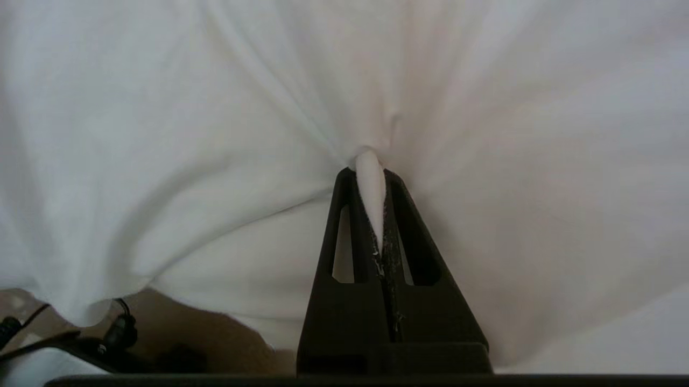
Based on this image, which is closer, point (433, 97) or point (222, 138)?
point (433, 97)

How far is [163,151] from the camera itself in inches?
6.66

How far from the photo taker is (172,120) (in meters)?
0.171

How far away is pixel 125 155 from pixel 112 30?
0.066 meters

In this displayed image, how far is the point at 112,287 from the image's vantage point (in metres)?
0.174

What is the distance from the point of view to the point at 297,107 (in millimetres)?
166

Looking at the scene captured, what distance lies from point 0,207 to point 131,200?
7.8 centimetres

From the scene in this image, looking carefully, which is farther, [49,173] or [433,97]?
[49,173]

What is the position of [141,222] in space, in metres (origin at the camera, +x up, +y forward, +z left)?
(-0.015, 0.173, 0.103)

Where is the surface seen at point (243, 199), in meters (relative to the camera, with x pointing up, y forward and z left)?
(-0.003, 0.168, 0.050)

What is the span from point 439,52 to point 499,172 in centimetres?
6.0

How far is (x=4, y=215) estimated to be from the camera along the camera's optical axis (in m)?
0.181

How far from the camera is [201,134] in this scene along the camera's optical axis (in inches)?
6.60

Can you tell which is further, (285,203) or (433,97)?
(285,203)

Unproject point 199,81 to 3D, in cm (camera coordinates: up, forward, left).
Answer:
(5.6, 17.1, 7.3)

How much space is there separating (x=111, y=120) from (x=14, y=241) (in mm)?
81

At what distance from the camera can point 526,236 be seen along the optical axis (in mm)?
156

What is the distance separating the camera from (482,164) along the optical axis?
15.5 centimetres

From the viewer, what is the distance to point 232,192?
0.169 m

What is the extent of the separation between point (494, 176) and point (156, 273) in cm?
17.3

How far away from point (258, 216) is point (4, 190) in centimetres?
13.9
